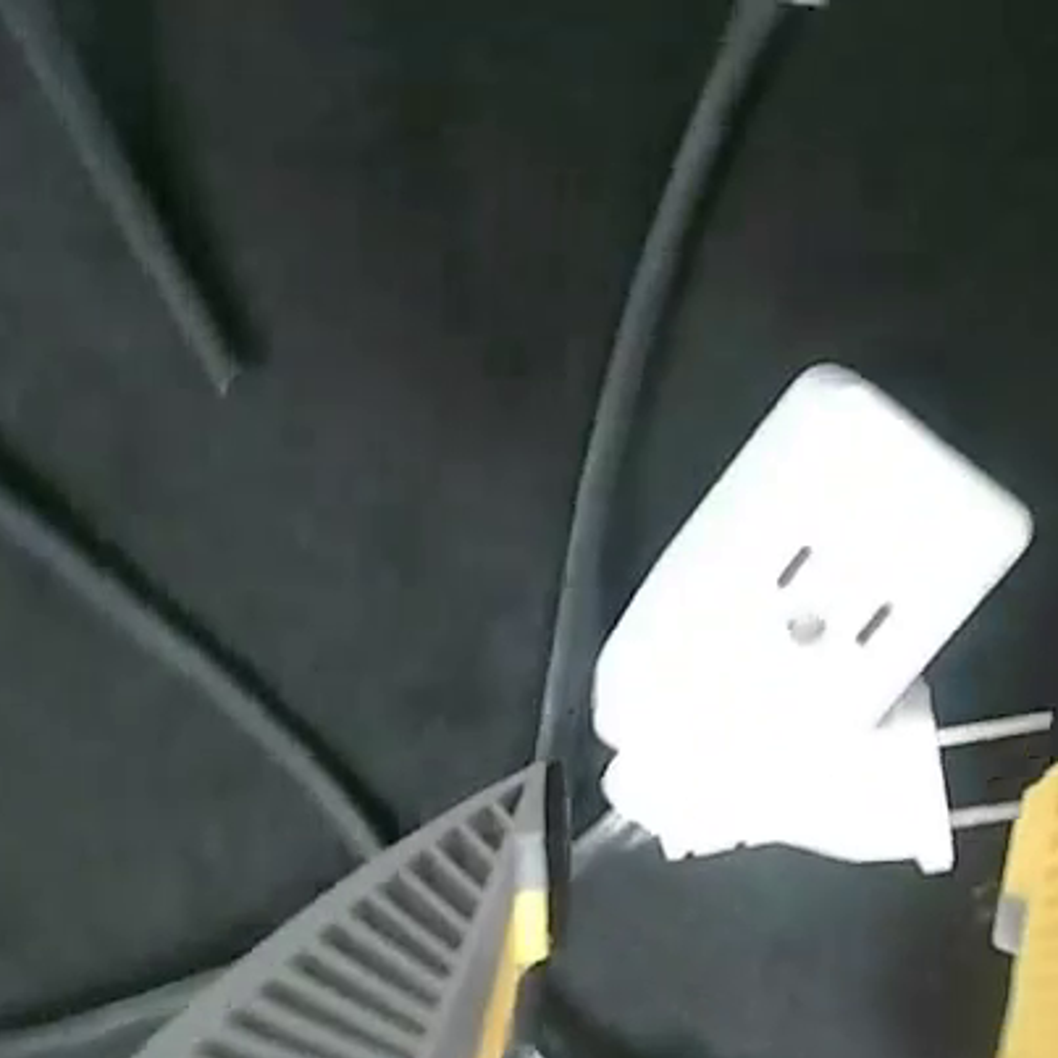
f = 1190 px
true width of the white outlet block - 1.3 in.
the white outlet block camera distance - 5.7 in.
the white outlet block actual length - 1.9 in.
